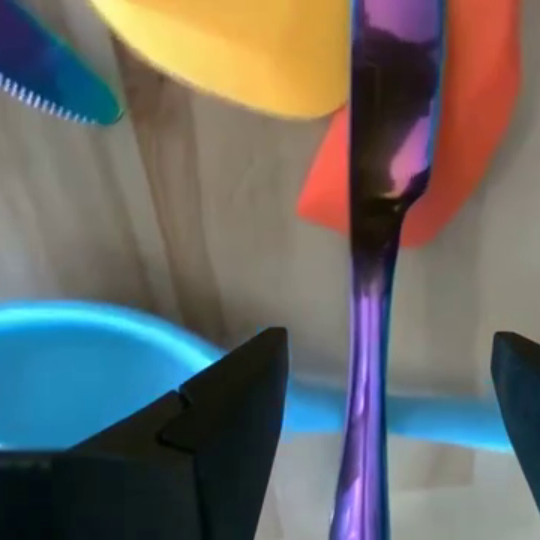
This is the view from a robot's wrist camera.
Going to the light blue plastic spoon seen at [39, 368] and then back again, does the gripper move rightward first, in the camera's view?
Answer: No
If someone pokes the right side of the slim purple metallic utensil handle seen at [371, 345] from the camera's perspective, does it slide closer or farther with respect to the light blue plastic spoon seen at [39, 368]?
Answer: Closer
